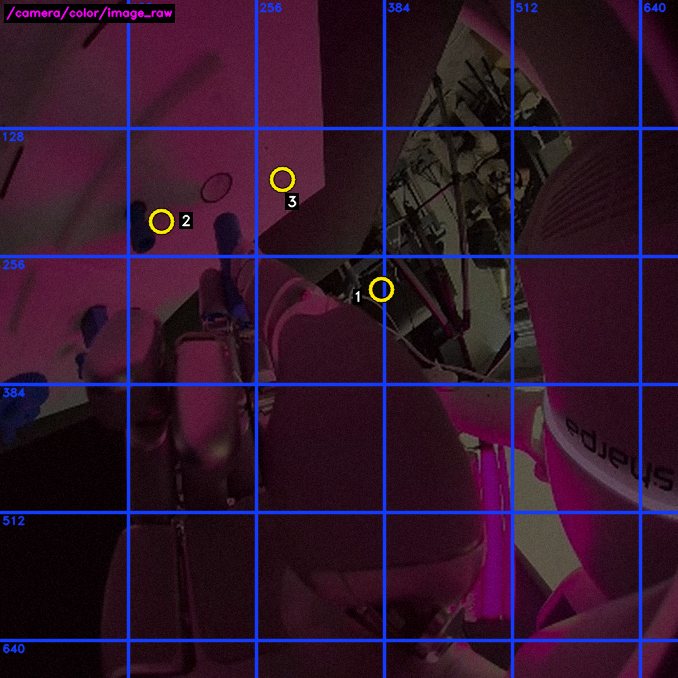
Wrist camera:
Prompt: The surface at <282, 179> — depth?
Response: approximately 16.7 cm

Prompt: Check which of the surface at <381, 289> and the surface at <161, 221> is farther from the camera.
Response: the surface at <381, 289>

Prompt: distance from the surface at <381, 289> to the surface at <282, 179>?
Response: approximately 145.1 cm

